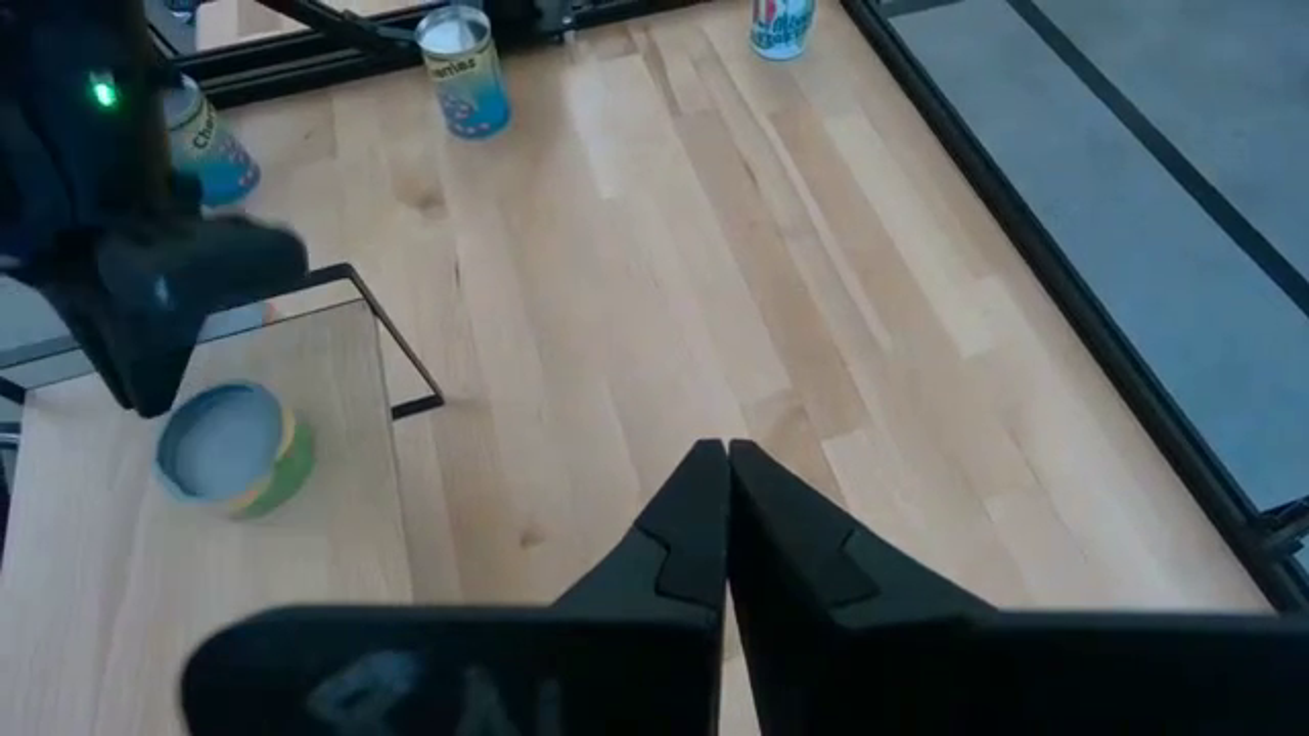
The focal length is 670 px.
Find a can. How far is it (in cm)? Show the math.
Location: (453, 33)
Edges: (435, 81), (497, 60)
Size in pixels = √((497 - 435)² + (81 - 60)²) = 65 px
Physical size ≈ 6.0 cm
Depth = focal length × physical size / size in pixels = 670 × 6.0 / 65 = 61.8 cm
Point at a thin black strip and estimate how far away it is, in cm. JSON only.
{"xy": [1242, 234], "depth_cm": 161.9}
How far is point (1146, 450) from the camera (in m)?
0.50
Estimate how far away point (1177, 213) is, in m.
1.65
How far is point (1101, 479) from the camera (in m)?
0.49
